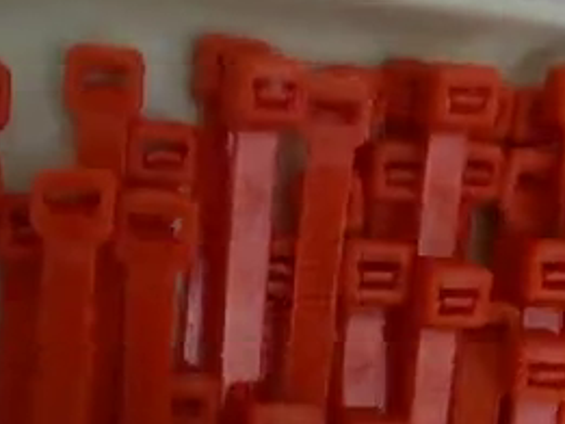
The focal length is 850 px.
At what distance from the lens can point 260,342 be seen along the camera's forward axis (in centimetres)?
10.7

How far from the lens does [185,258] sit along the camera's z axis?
102 millimetres

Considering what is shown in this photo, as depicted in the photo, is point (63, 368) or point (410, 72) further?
point (410, 72)

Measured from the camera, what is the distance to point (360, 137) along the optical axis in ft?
0.354

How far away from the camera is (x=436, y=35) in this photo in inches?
4.65

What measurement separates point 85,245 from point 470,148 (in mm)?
53

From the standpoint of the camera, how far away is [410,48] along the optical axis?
118 millimetres

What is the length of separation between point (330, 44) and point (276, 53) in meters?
0.011

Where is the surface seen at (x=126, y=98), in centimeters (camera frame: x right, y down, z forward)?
(-1.9, -1.4, 10.2)

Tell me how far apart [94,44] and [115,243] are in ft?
0.079

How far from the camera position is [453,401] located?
0.114 metres

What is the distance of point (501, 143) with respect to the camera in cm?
12.1

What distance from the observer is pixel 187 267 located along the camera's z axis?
10.3cm

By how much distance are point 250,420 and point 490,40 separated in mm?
61

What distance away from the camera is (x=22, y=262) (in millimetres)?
98

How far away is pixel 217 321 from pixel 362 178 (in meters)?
0.027

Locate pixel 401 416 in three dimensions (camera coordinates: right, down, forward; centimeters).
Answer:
(1.6, 2.7, 11.1)

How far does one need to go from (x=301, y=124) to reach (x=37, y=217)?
0.112 feet

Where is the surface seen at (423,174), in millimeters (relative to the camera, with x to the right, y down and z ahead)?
(18, -5, 113)
